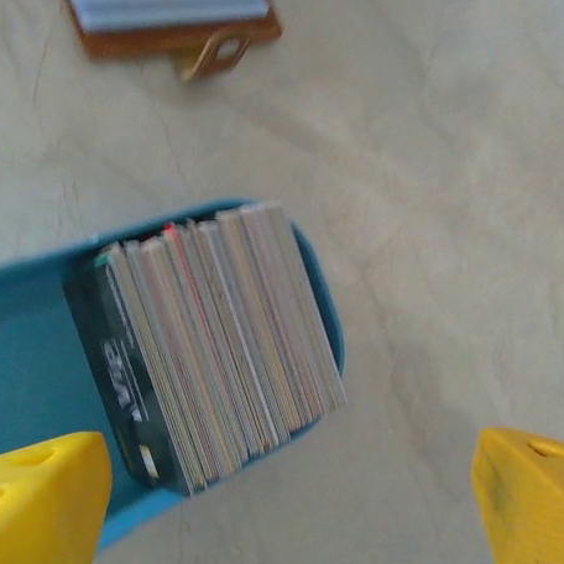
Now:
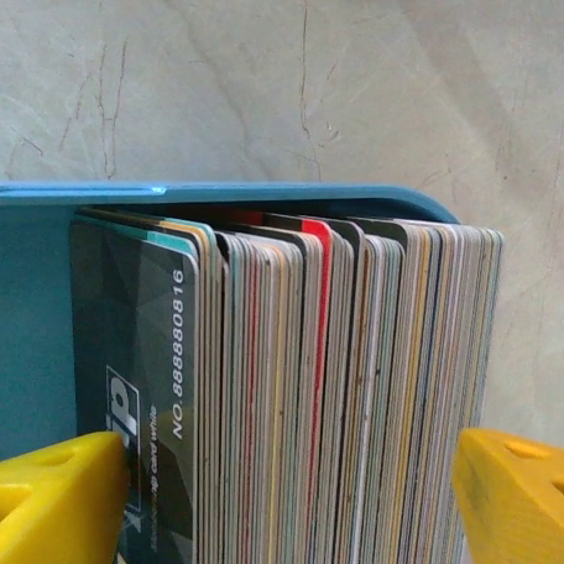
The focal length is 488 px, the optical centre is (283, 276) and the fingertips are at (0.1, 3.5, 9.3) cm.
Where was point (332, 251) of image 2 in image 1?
[182, 235]
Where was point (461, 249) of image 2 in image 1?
[255, 216]
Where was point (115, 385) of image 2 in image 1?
[106, 348]
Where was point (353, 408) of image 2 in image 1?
[226, 307]
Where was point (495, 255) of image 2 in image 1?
[278, 214]
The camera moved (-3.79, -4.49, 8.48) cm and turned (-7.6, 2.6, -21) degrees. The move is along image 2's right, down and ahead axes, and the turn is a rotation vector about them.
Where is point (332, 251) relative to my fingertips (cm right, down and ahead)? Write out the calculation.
Same point in image 1: (182, 235)
Lens distortion: small
Without the rotation = (182, 235) rotated by (7.6, -2.6, 21) degrees = (191, 130)
Disparity in x = 191 - 332 = -141 px
Pixels from centre = 191 - 283 = -92 px
Depth = (focal length * move right - pixels from centre * move ahead) / disparity = (488 * (-3.79) - (-92) * 8.48) / (-141) = (-1849.52 - (-780.16)) / (-141) = -1069.36 / (-141) = 7.6 cm
Right of the camera = (x - centre x) * depth / focal length = (332 - 283) * 7.6 / 488 = 0.8 cm
Down from the camera = (y - centre y) * depth / focal length = (251 - 276) * 7.6 / 488 = -0.4 cm
From the fingertips = (right, down, depth) - fingertips = (0.8, -0.4, 7.6) - (0.1, 3.5, 9.3) = (0.7, -3.9, -1.7) cm
Would the fingertips close on that exact spot? no
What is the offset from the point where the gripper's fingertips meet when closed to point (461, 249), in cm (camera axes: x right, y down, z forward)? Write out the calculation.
Same point in image 1: (255, 216)
Lens distortion: small
Without the rotation = (255, 216) rotated by (7.6, -2.6, 21) degrees = (268, 140)
Disparity in x = 268 - 461 = -193 px
Pixels from centre = 268 - 283 = -15 px
Depth = (focal length * move right - pixels from centre * move ahead) / disparity = (488 * (-3.79) - (-15) * 8.48) / (-193) = (-1849.52 - (-127.2)) / (-193) = -1722.32 / (-193) = 8.9 cm
Right of the camera = (x - centre x) * depth / focal length = (461 - 283) * 8.9 / 488 = 3.2 cm
Down from the camera = (y - centre y) * depth / focal length = (249 - 276) * 8.9 / 488 = -0.5 cm
From the fingertips = (right, down, depth) - fingertips = (3.2, -0.5, 8.9) - (0.1, 3.5, 9.3) = (3.1, -4.0, -0.4) cm
Would the fingertips close on that exact spot? no
